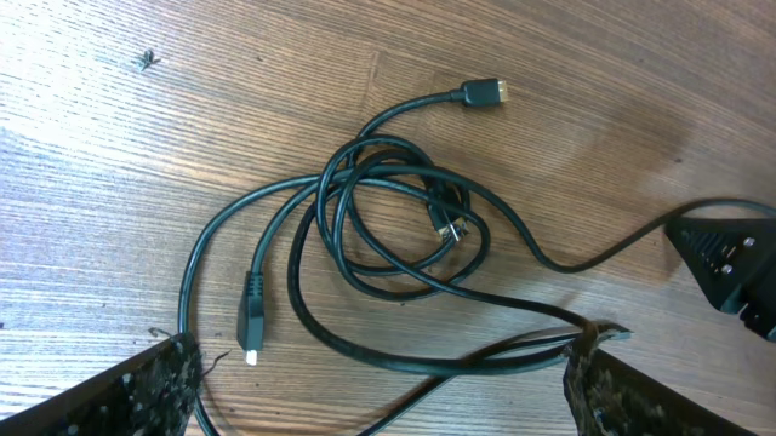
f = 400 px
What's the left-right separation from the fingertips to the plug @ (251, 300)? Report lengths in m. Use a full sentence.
The TCP must translate sideways to align with the plug @ (251, 300), by 0.076 m to the left.
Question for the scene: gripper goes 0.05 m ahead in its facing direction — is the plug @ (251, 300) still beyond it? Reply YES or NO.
YES
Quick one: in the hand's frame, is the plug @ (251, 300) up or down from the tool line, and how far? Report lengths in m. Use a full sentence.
In the gripper's own frame, the vertical correction needed to align with the plug @ (251, 300) is 0.065 m down.
